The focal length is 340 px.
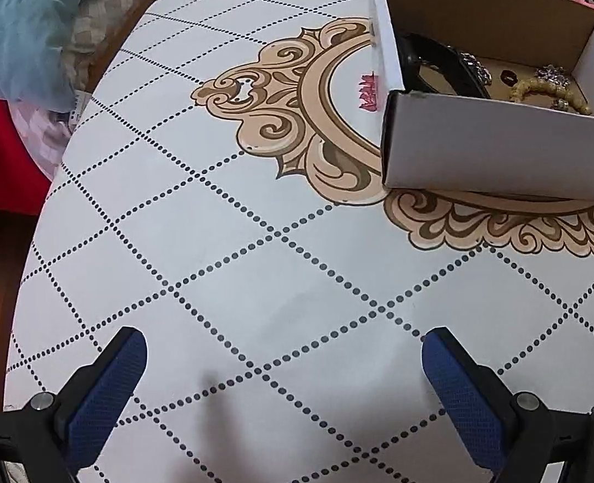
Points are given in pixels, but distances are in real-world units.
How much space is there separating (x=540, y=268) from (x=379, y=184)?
0.319 feet

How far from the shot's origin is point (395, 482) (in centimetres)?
11.7

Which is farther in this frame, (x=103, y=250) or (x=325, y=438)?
(x=103, y=250)

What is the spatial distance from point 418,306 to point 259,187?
101 millimetres

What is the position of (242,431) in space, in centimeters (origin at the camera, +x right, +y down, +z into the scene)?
(-2.4, 8.7, 13.5)

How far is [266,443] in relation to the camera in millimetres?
132

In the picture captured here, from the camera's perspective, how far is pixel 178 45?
0.242 m

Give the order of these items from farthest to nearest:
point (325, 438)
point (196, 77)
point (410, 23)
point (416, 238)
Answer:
point (196, 77) → point (410, 23) → point (416, 238) → point (325, 438)

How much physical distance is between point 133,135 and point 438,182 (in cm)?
19.7

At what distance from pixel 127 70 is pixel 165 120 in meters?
0.095

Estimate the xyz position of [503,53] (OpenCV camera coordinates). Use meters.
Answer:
(0.150, -0.132, 0.180)

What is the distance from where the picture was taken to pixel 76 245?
0.183 m

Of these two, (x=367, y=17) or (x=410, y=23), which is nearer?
(x=410, y=23)

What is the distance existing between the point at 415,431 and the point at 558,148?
138 millimetres

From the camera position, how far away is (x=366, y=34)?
0.213 m

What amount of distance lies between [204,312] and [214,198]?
6.2 centimetres

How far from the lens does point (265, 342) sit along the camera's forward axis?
0.149 meters

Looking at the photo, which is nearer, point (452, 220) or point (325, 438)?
point (325, 438)

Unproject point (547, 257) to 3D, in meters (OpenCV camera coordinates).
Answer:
(0.131, 0.010, 0.141)

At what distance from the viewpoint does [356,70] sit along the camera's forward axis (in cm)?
20.0

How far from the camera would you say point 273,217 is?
17.0 centimetres

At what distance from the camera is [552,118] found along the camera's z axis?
0.312ft

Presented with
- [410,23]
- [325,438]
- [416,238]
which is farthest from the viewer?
[410,23]
